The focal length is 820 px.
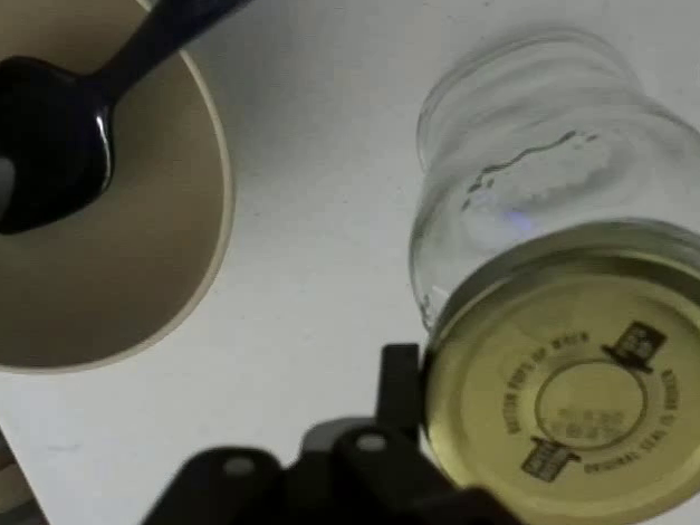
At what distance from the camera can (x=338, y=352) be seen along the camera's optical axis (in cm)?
35.6

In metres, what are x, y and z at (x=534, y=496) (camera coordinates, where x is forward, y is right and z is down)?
(0.156, 0.036, 0.046)

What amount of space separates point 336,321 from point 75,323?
0.103 meters

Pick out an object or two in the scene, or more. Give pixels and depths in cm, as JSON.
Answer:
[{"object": "black spoon", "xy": [156, 41], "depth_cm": 23.1}]

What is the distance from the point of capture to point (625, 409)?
14.7 centimetres

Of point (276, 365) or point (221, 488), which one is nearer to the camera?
point (221, 488)

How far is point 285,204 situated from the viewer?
1.084 ft

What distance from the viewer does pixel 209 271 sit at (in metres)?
0.264

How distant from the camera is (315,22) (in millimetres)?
300

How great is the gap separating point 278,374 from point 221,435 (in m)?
0.043

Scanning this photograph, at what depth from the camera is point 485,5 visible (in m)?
0.290

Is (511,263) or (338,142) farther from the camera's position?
(338,142)

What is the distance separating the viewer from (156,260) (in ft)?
0.971

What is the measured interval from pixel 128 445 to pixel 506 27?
0.815 feet

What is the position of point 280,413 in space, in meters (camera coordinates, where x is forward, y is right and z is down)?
(0.372, -0.031, 0.068)

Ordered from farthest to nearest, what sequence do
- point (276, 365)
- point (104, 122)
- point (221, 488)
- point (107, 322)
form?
1. point (276, 365)
2. point (107, 322)
3. point (104, 122)
4. point (221, 488)

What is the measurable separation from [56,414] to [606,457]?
29.5 centimetres

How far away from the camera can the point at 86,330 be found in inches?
11.69
